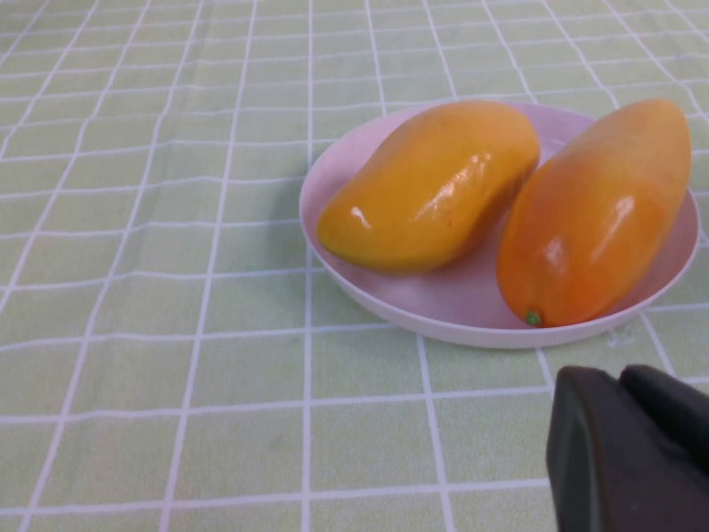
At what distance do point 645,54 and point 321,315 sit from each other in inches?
12.31

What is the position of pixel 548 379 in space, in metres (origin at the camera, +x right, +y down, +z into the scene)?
(0.076, 0.040, 0.259)

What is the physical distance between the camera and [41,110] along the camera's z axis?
445 mm

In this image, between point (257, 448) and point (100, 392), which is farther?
point (100, 392)

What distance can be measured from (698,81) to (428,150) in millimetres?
241

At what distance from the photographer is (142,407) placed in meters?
0.26

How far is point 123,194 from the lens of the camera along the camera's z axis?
0.37 meters

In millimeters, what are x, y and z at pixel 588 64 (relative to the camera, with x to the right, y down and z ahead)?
(158, -140, 447)

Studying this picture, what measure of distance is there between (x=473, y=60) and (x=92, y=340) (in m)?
0.32

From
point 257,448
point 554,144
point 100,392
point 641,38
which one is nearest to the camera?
point 257,448

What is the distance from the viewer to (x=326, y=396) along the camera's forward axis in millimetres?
259

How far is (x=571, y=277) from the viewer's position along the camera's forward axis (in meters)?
0.24

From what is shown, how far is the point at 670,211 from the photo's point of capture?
0.26 metres

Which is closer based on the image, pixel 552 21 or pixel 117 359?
pixel 117 359

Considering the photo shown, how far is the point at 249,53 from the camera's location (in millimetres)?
491

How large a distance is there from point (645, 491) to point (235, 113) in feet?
1.28

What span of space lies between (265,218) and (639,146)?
0.18m

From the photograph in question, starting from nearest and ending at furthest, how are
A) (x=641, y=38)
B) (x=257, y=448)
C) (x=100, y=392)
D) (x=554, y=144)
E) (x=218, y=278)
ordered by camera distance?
(x=257, y=448) → (x=100, y=392) → (x=218, y=278) → (x=554, y=144) → (x=641, y=38)

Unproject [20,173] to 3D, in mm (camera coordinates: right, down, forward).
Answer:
(-190, -59, 389)

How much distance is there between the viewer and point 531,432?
0.795 ft

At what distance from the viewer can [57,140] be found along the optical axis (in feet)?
1.36

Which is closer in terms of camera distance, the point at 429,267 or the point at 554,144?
the point at 429,267

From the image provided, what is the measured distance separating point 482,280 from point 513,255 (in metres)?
0.04
